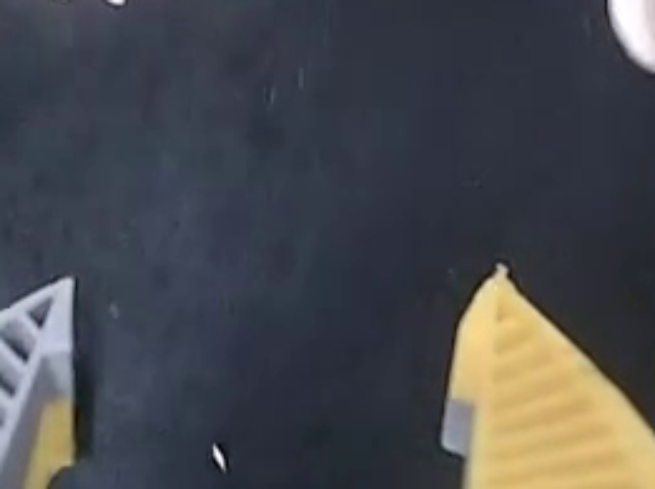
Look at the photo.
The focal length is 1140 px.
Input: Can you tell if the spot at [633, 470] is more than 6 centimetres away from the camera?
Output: Yes.
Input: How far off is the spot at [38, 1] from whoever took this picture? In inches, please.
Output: That's 8.4 inches.
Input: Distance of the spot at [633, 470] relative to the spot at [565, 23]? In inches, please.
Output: Looks like 5.5 inches.
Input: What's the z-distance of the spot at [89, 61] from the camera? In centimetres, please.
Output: Close to 22.0 centimetres.
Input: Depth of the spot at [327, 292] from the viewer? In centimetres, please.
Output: Estimated at 24.9 centimetres.
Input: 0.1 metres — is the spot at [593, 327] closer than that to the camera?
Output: No.
